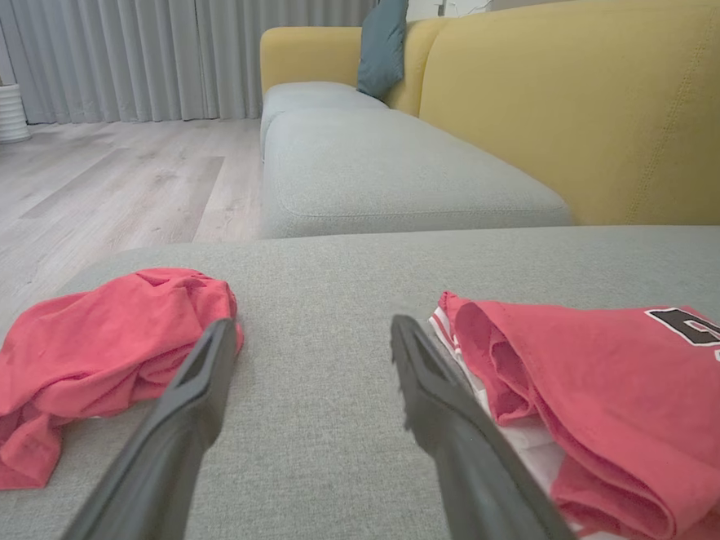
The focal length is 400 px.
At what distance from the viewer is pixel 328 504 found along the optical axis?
0.20m

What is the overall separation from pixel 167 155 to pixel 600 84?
7.464 feet

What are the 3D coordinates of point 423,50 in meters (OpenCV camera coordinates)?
(0.246, -0.863, 1.648)

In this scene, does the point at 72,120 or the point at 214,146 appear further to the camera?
the point at 72,120

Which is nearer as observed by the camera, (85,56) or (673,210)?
(673,210)

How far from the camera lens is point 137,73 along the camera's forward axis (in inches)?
126.92

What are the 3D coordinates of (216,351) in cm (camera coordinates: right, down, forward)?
(-3.2, 1.8, 8.5)

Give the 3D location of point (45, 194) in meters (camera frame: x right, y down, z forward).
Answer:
(-1.437, -0.353, 1.658)

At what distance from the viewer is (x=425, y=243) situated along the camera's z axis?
48.8 cm

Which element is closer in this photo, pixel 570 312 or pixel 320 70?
pixel 570 312

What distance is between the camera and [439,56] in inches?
57.88

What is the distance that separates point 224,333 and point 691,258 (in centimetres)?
54.9

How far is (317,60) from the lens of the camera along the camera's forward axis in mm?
2630

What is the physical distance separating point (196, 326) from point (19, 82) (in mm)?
4259

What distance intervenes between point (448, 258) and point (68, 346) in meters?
0.36

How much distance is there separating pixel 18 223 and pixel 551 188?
5.849 feet

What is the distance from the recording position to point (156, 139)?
2.70 meters

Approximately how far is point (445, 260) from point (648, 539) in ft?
0.95

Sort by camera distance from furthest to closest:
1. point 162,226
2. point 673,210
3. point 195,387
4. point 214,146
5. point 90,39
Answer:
point 90,39
point 214,146
point 162,226
point 673,210
point 195,387

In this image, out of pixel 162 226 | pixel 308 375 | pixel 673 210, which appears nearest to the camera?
pixel 308 375

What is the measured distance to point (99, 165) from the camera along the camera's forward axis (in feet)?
6.87

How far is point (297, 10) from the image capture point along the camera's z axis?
3.31m

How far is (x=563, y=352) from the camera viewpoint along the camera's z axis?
0.817 ft
